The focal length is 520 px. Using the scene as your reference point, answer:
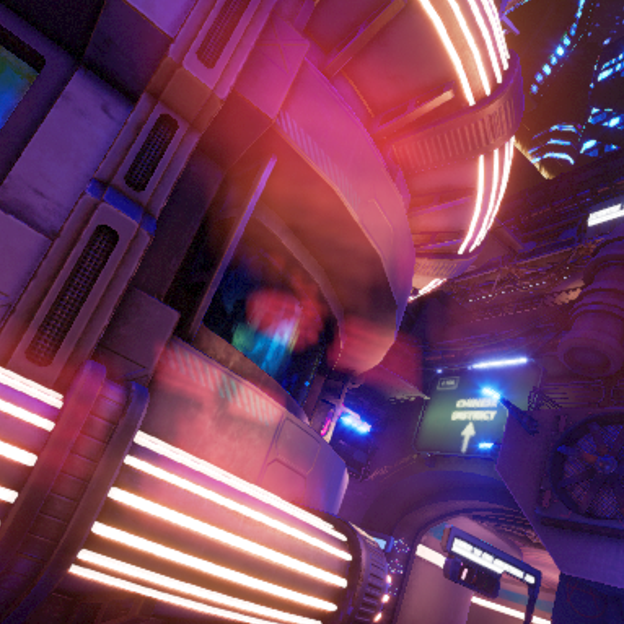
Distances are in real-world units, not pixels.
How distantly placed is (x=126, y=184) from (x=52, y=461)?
1.61m

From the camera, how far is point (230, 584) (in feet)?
8.40

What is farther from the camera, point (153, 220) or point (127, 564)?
point (153, 220)

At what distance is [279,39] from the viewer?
3797mm

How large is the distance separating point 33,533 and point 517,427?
22.7 m

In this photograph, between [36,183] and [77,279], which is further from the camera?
[36,183]

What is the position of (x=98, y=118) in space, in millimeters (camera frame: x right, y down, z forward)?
(-1438, -1275, 3523)

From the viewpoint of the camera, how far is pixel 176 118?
3.20m

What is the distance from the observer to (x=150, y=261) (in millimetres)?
3525

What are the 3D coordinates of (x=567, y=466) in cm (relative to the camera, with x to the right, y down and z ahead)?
(908, 565, 1904)

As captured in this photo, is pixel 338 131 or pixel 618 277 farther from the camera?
pixel 618 277

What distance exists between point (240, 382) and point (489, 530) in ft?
127

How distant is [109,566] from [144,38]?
3054 millimetres

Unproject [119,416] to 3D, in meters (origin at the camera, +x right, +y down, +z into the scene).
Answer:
(-0.88, 0.48, 2.28)

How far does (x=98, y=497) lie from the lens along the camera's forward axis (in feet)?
6.93

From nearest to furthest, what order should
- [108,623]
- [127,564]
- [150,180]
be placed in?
[127,564]
[108,623]
[150,180]

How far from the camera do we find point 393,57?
4893 millimetres

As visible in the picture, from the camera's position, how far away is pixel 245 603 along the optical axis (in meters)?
2.65

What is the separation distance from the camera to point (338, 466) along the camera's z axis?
4.54 m

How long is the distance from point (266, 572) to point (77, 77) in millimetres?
3325

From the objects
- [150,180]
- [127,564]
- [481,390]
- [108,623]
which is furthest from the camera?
[481,390]

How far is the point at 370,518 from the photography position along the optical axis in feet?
110

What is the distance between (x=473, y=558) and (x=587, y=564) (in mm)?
3505
